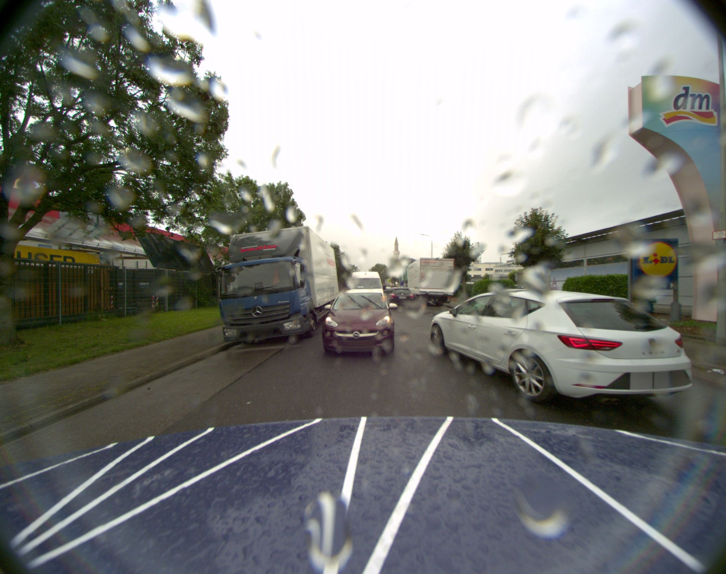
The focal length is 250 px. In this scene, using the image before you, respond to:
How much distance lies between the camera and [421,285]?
1915 cm

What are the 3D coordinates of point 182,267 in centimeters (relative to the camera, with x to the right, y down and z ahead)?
(-1227, -152, 1720)

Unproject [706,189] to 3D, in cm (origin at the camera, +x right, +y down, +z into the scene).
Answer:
(1130, -332, 843)

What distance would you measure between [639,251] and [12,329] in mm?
18366

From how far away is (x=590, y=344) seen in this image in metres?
2.69

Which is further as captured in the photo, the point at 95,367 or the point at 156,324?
the point at 156,324

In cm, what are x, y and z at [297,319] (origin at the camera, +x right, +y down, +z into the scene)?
(-183, 81, 691)

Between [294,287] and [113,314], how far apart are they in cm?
1007

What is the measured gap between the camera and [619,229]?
15379 millimetres

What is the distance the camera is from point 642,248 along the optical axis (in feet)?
28.3

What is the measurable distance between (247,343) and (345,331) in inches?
120

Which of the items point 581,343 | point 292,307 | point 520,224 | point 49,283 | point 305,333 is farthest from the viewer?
point 520,224

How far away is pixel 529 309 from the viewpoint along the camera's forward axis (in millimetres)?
3553

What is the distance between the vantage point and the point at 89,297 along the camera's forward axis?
11128 millimetres

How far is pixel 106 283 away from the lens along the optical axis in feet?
38.3

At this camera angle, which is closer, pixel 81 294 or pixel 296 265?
pixel 296 265

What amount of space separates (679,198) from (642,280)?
347 centimetres

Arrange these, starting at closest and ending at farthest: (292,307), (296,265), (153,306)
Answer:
(292,307) → (296,265) → (153,306)

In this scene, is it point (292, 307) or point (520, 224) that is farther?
point (520, 224)

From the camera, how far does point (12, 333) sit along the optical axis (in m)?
6.34

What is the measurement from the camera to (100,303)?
37.7 ft

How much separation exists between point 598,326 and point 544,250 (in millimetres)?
15420

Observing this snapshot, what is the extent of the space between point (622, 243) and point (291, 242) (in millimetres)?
20821
